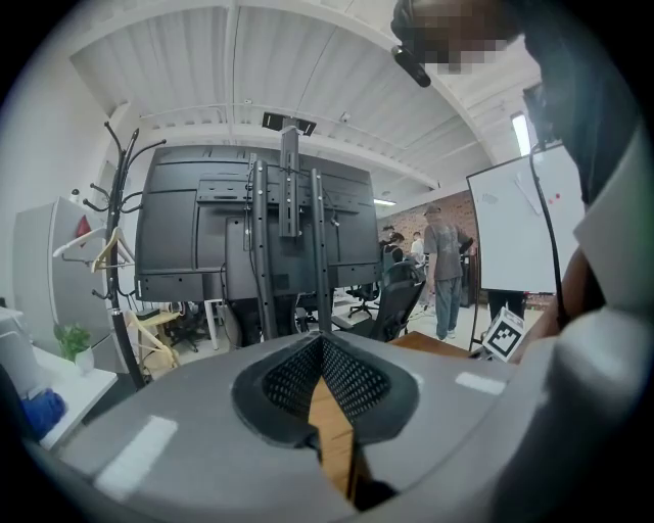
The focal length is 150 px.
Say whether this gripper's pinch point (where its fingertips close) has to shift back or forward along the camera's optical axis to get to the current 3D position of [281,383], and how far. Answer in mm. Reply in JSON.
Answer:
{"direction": "back", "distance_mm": 41}

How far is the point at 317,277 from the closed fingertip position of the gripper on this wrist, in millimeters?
443

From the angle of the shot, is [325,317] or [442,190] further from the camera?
[442,190]

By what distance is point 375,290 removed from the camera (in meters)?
2.61

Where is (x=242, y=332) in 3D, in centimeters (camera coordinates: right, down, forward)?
(-59.2, 53.4, 98.3)

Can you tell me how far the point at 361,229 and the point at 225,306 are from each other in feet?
3.31

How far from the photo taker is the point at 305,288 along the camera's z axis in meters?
0.61

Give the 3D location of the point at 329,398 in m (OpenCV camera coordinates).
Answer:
(0.015, 0.387, 0.340)

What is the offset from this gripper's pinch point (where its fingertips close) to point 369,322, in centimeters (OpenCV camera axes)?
(42.3, 55.0, 126.7)

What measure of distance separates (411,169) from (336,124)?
1.84 m

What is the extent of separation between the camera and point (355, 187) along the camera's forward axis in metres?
0.80

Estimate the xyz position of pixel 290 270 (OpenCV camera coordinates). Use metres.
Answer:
(-0.131, 0.043, 0.592)

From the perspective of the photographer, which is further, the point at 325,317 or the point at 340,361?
the point at 325,317

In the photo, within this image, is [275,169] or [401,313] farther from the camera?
[401,313]

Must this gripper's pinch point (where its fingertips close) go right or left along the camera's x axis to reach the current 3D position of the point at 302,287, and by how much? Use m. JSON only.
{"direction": "left", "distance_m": 0.092}

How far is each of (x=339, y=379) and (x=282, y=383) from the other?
0.04 m

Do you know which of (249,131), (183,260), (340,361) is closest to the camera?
(340,361)

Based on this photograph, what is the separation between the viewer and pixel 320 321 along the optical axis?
1.803 ft

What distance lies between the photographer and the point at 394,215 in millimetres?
4084

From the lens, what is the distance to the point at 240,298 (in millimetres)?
506

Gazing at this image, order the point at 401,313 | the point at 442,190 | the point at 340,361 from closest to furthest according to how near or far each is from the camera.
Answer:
the point at 340,361
the point at 401,313
the point at 442,190

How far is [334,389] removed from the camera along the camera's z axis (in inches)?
3.53

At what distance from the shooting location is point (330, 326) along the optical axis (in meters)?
0.56

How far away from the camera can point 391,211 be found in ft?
13.37

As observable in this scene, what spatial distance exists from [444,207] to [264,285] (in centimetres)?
420.4

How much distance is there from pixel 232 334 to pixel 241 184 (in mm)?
1014

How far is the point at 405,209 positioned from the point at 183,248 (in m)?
4.50
